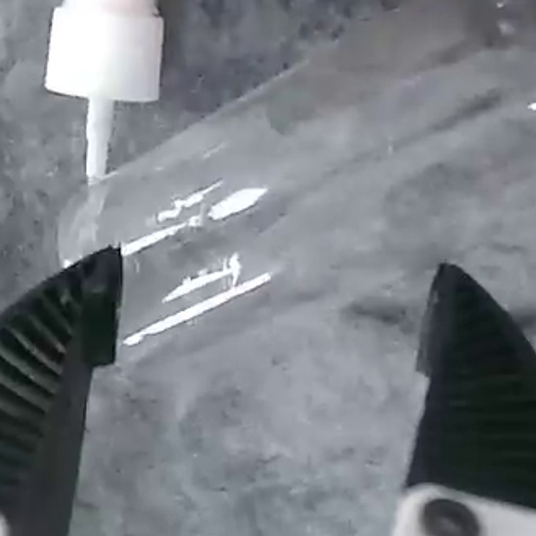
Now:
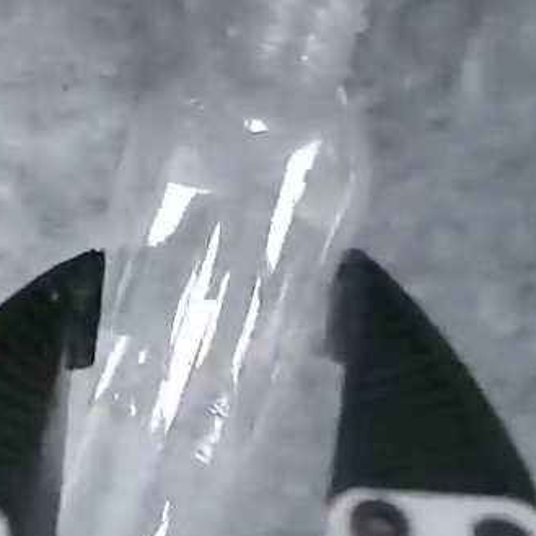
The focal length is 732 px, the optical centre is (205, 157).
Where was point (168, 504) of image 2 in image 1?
out of view
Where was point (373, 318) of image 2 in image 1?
on the gripper
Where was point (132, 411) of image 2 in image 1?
out of view
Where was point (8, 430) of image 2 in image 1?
on the gripper
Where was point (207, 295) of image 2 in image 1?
out of view
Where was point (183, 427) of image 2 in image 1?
out of view
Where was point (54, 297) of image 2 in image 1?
on the gripper
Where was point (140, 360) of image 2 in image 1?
out of view
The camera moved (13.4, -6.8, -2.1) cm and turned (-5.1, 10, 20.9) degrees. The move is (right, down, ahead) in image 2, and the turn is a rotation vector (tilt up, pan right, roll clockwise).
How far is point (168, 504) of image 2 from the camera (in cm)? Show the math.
Same point in image 1: out of view, so can't triangulate
Depth ≈ 16.5 cm
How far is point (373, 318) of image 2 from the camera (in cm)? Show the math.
Same point in image 1: it moves with the camera, so can't triangulate
Depth ≈ 11.4 cm
